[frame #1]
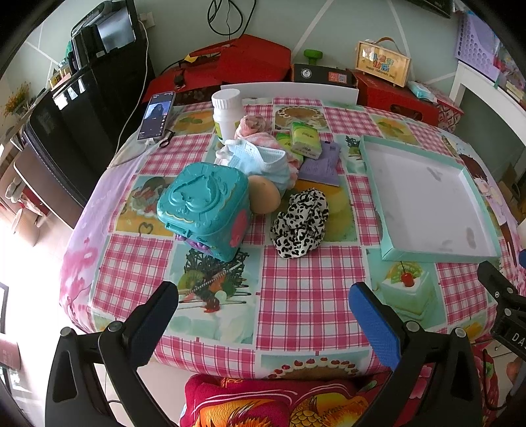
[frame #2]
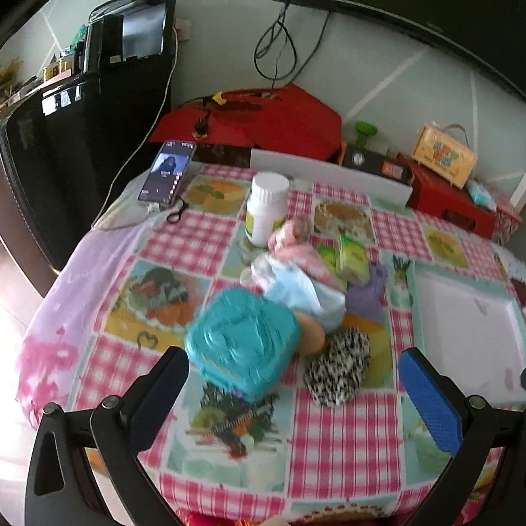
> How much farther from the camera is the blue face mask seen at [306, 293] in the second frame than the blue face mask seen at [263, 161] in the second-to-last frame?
3.3 centimetres
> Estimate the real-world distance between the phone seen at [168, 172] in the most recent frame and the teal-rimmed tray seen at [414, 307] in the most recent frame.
about 48.4 centimetres
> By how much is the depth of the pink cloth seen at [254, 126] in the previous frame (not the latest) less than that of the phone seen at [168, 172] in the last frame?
10.8 centimetres
